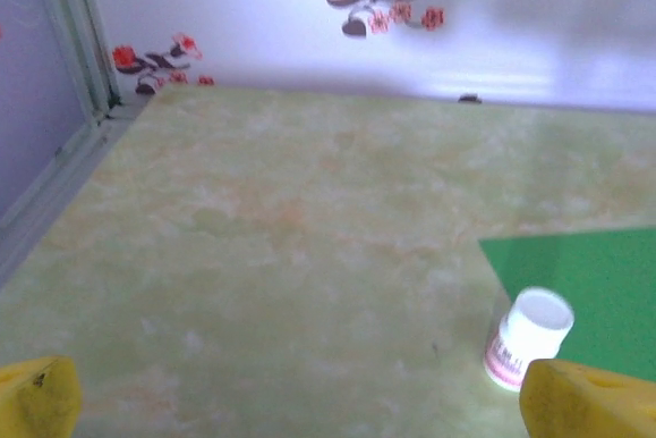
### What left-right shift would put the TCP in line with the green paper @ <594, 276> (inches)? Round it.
Around 8 inches to the right.

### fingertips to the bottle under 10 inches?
yep

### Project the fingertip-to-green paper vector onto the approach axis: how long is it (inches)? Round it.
That'd be 7 inches.

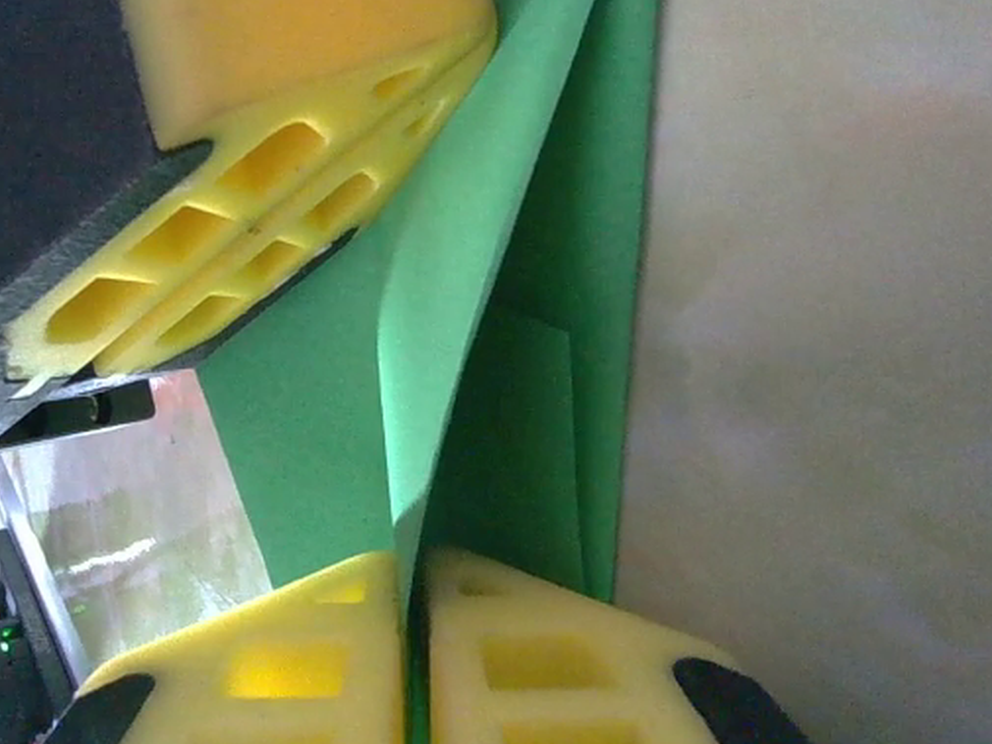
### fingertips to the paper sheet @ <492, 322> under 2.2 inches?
yep

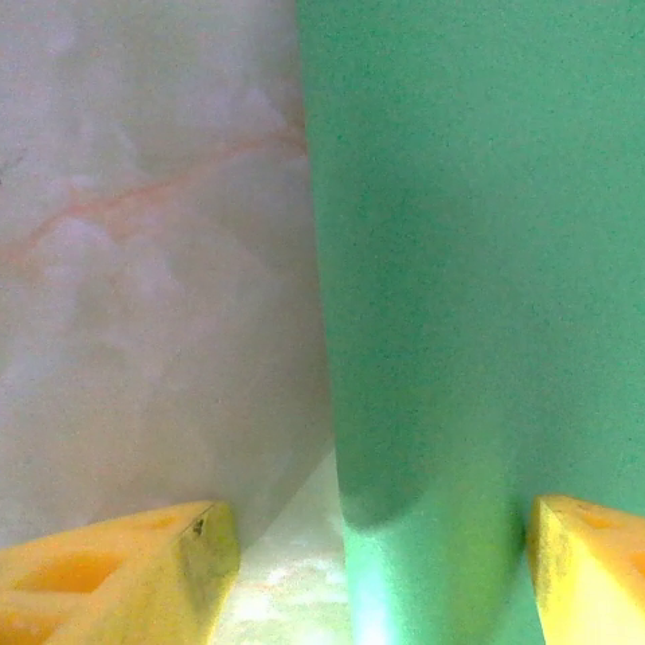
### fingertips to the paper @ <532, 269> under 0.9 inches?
nope

